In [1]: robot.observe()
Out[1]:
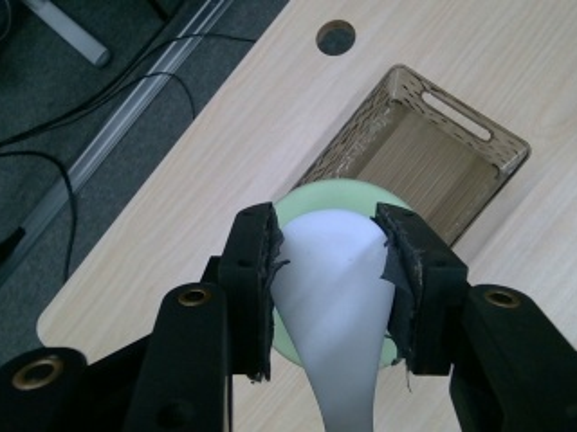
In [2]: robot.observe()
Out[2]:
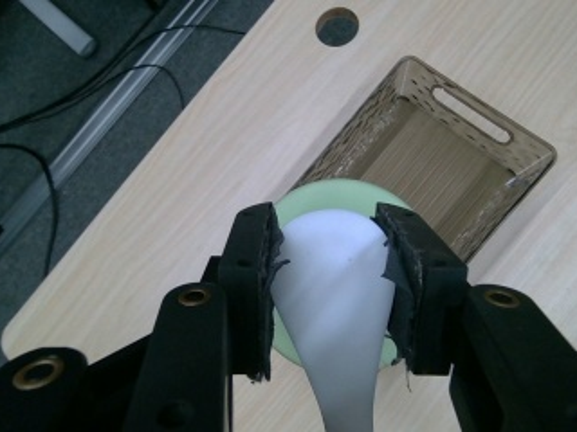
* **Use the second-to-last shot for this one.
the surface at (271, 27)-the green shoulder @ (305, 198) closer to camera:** green shoulder @ (305, 198)
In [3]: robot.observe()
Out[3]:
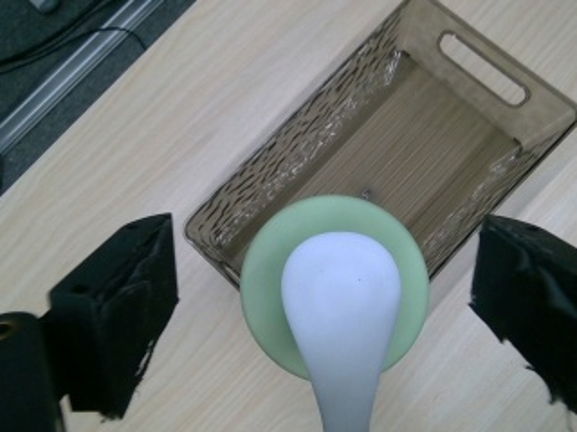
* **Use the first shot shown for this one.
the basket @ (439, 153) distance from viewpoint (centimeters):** 43.9
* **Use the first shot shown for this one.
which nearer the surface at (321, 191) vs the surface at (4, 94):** surface at (321, 191)
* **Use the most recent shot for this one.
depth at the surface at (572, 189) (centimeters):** 33.7
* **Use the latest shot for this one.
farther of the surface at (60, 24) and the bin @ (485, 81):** surface at (60, 24)
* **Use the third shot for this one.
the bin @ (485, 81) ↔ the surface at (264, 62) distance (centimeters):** 20.8
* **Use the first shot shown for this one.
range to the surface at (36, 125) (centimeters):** 133.1
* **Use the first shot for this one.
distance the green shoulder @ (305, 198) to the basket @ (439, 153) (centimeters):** 34.2
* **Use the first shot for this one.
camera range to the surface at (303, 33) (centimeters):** 49.9
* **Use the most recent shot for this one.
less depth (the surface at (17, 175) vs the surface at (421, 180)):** surface at (421, 180)
